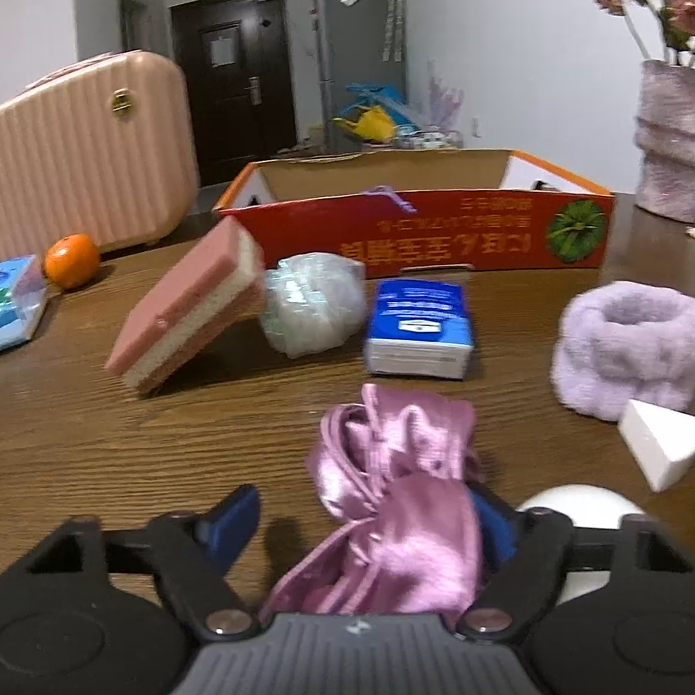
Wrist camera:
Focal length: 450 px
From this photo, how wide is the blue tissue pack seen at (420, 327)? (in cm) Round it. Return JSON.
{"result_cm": 5}
